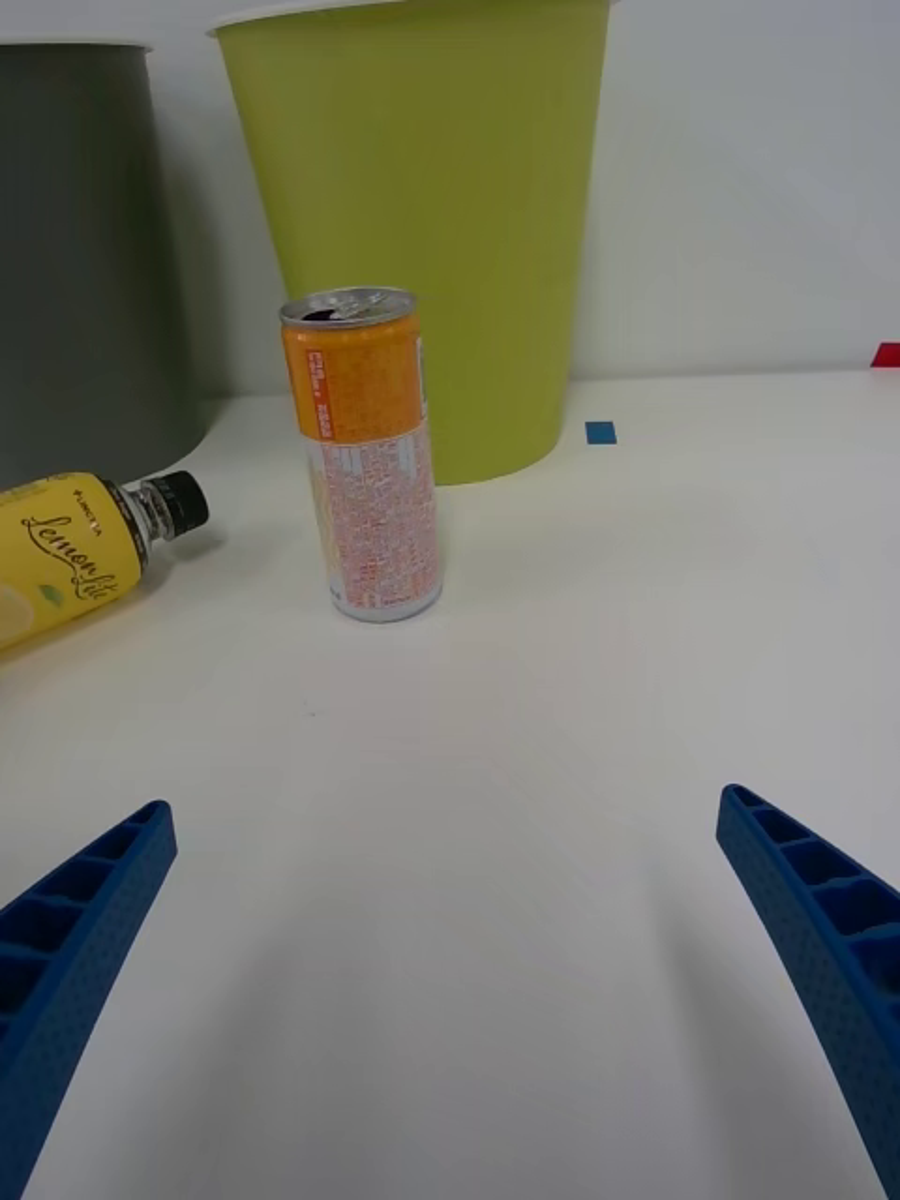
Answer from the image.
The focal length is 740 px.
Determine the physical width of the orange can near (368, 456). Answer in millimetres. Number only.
50
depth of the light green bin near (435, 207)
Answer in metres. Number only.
0.35
